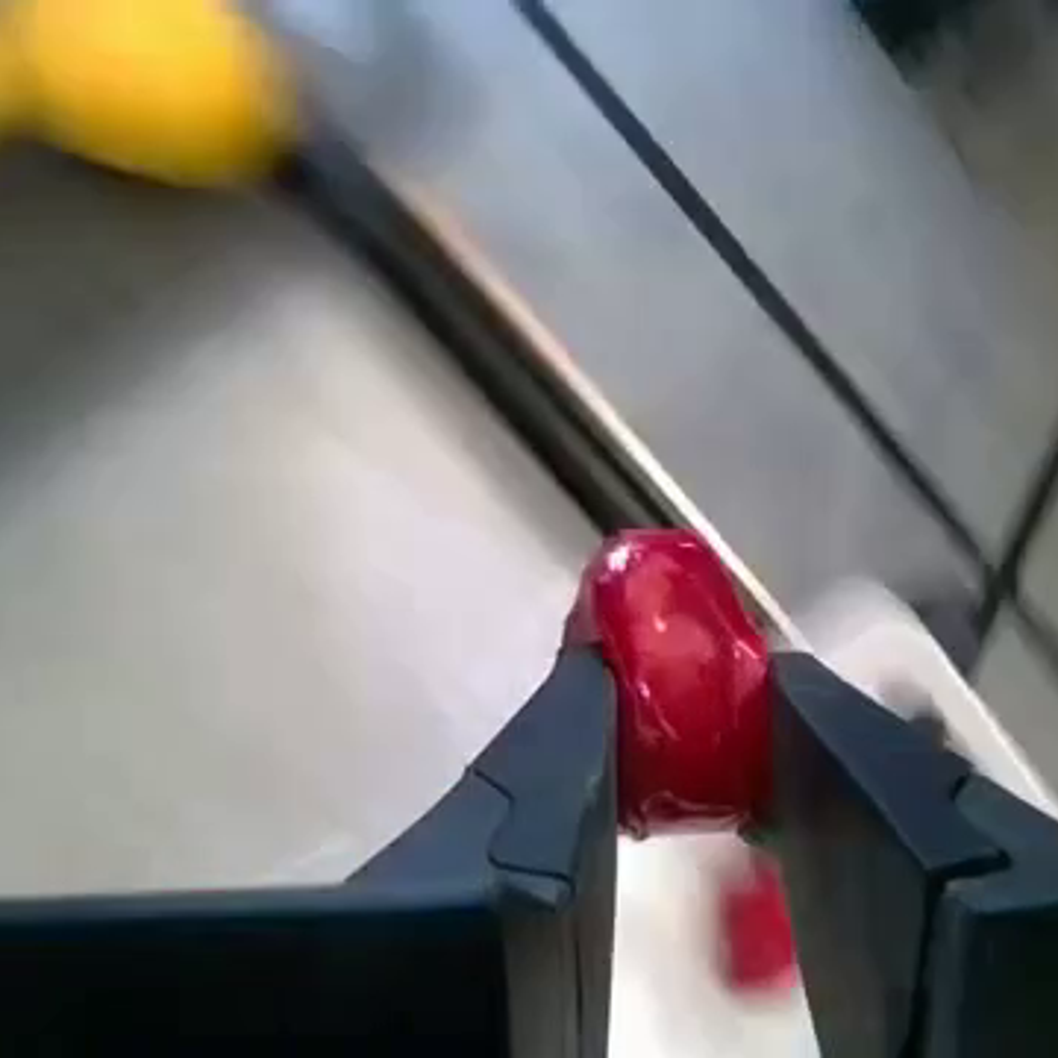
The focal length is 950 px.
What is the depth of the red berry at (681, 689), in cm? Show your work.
Actual size: about 3.4 cm
Edges: (637, 530), (720, 830)
Apparent size = sqrt((720 - 637)^2 + (830 - 530)^2) = 311 px
Distance from the camera = focal length * actual size / apparent size = 950 * 3.4 / 311 = 10.4 cm
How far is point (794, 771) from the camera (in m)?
0.087
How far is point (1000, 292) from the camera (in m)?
2.347
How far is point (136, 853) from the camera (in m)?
0.219
